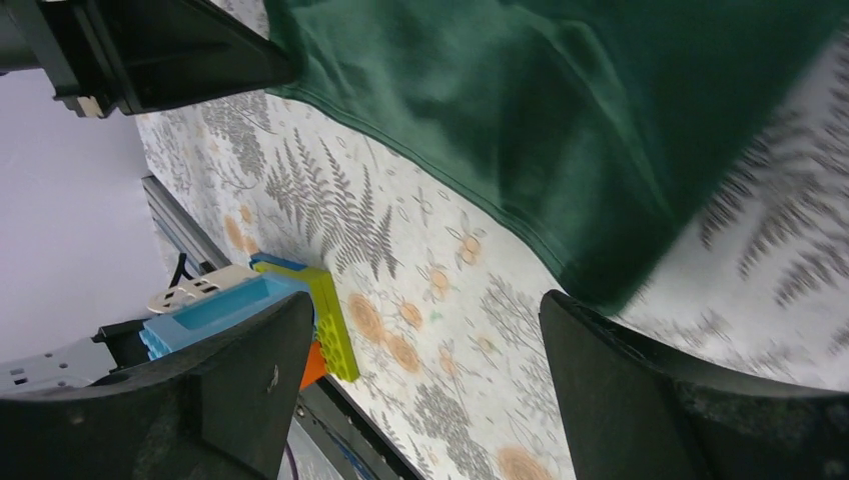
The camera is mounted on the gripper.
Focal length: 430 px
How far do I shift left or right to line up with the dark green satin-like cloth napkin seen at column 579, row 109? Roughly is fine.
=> 51 millimeters to the right
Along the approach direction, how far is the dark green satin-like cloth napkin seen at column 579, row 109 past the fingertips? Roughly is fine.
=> 45 millimeters
